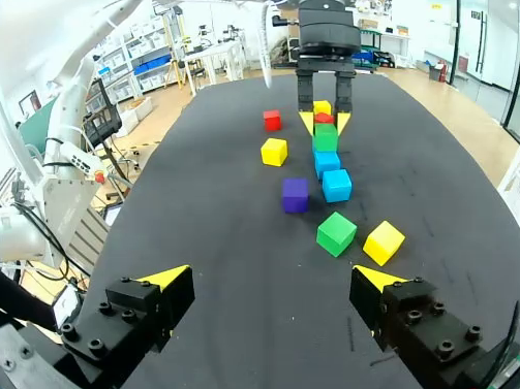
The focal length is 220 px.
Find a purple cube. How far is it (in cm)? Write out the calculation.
Pixel: (295, 187)
Opposite edges: (295, 179), (295, 213)
Size in the image = 213 - 179 = 34 px
Physical size ~ 4.2 cm
Distance = focal length * physical size / size in the image = 220 * 4.2 / 34 = 27.2 cm
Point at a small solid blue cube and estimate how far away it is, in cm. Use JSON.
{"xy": [336, 184], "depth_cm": 25.9}
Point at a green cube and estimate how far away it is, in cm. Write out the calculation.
Pixel: (336, 233)
Opposite edges: (323, 248), (347, 219)
Size in the image = sqrt((347 - 323)**2 + (248 - 219)**2) = 38 px
Physical size ~ 3.9 cm
Distance = focal length * physical size / size in the image = 220 * 3.9 / 38 = 22.6 cm
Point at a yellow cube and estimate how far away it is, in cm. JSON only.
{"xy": [384, 240], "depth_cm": 19.6}
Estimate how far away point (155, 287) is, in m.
0.07
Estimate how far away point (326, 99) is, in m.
0.51
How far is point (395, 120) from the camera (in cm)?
42.2
